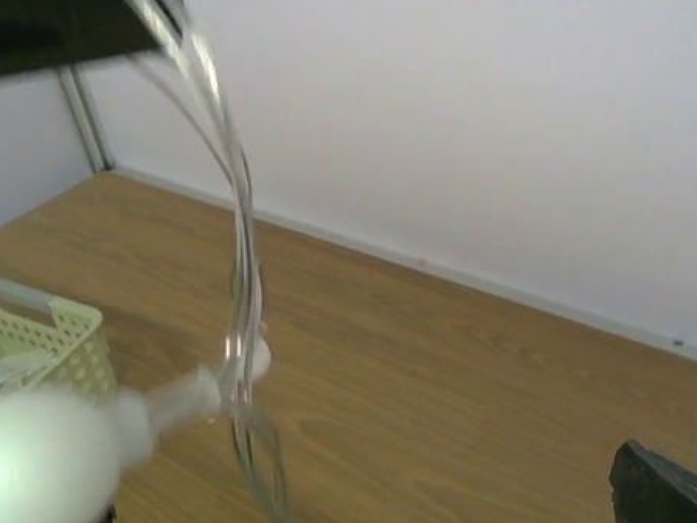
Going straight from the surface at 494,294 to the surface at 399,202 covers 14 centimeters.
The camera sees the surface at 59,112 at a depth of 87 centimeters.
The surface at 213,492 lies at a distance from the surface at 180,433 of about 7 centimeters.
The range from the camera to the surface at 180,433 is 50 centimeters.
The surface at 267,142 and the surface at 505,69 are 31 centimeters apart.
From the lens, the surface at 505,69 is about 51 centimeters away.
Seen from the camera, the surface at 267,142 lies at a depth of 72 centimeters.
